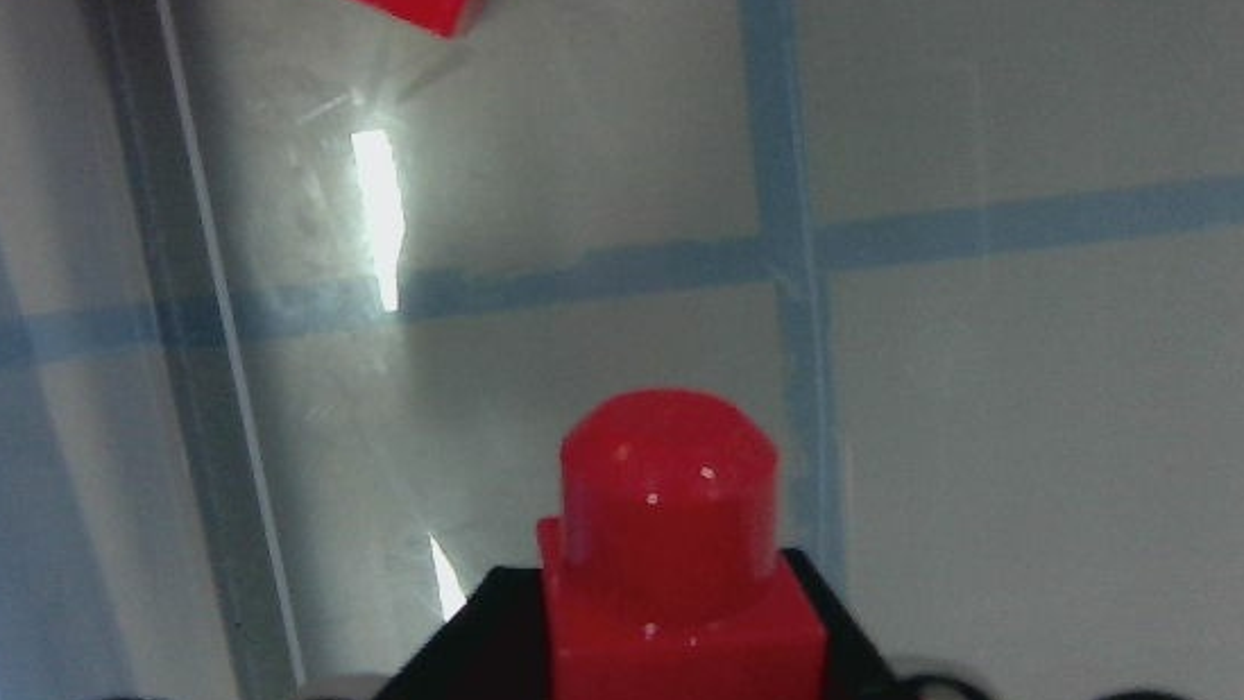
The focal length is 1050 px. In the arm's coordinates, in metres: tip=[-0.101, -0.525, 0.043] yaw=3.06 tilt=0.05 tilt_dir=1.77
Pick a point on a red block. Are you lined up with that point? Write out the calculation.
Red block: at (687, 637)
Spot straight below the gripper: (642, 605)
Gap right in the image: about 0.002 m
Gap up in the image: about 0.015 m, ignoring height (the point only appears below the landing spot because of the viewpoint)
Image right, in the arm's axes = (cos(yaw), sin(yaw)) = (cos(3.06), sin(3.06)) = (-0.997, 0.082)
Image up, in the arm's axes = (-sin(yaw), cos(yaw)) = (-0.082, -0.997)
Move = gap right * image right + gap up * image up = 0.002 * (-0.997, 0.082) + 0.015 * (-0.082, -0.997) = (-0.003, -0.015) m
Target = tip + move = (-0.101, -0.525) + (-0.003, -0.015) = (-0.104, -0.540) m
Distance to move = sqrt((-0.003)^2 + (-0.015)^2) = 0.015 m
Lined up (within 0.02 m)? 0.015 < 0.02, so yes
